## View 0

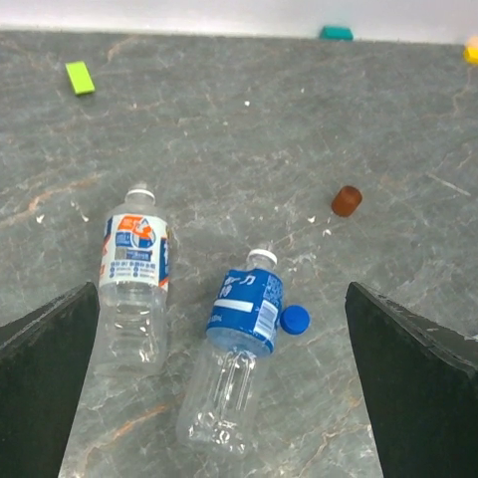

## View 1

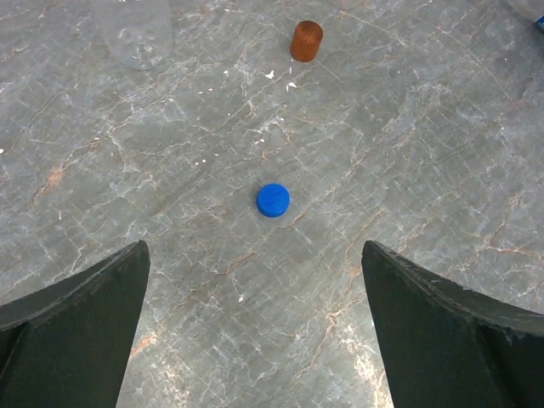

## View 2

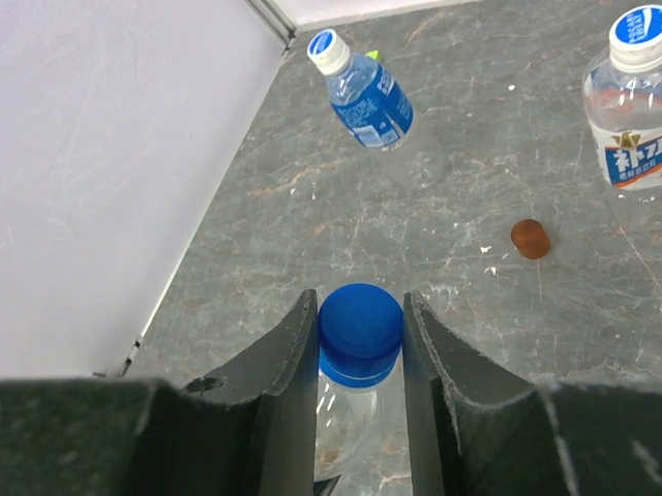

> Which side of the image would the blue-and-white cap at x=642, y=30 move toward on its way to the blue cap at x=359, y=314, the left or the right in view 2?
Left.
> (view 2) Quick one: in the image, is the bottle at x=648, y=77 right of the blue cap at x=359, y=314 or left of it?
Right.
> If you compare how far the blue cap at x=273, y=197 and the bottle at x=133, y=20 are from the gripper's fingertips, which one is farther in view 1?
The bottle.
